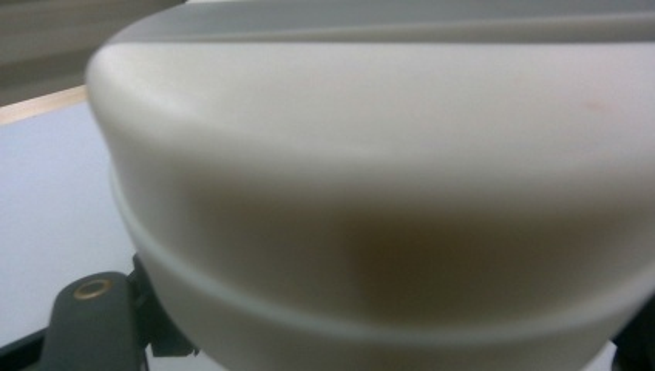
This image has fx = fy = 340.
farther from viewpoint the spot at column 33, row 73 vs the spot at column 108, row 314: The spot at column 33, row 73.
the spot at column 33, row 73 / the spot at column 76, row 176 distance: 1.325m.
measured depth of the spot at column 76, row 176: 0.229m.
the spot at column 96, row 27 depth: 1.254m.
